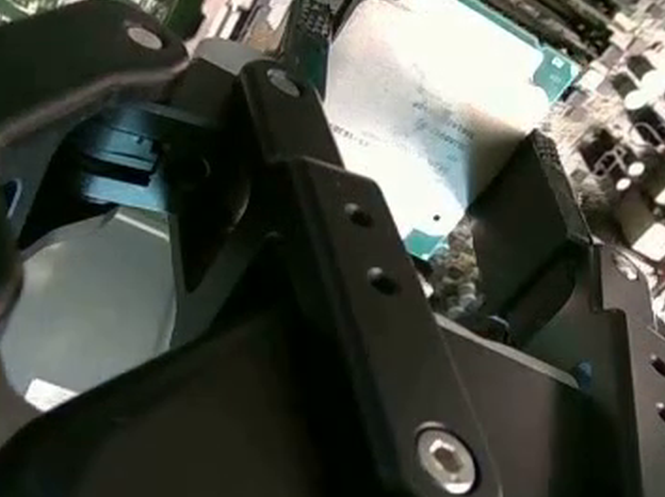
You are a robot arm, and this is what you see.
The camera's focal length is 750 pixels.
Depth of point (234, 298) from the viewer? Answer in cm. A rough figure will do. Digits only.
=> 10
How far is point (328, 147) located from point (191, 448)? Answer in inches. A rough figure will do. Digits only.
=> 2
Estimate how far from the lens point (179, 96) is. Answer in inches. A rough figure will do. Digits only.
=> 4
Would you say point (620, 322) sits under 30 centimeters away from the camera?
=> yep
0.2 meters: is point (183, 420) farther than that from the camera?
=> nope
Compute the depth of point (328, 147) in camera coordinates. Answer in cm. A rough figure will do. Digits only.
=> 11
